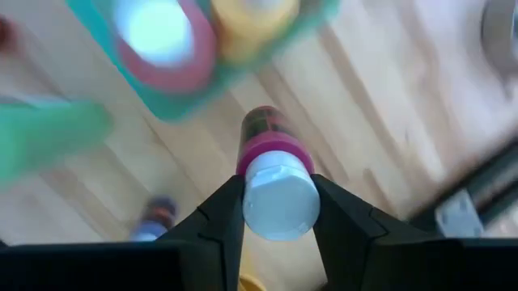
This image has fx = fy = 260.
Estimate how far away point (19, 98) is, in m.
0.245
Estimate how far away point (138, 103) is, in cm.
26.5
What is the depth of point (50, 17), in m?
0.239
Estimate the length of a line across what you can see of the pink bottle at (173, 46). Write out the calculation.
True size ≈ 4.8 cm
Edges: (116, 46), (214, 46)
Apparent size = 214 - 116 = 98 px
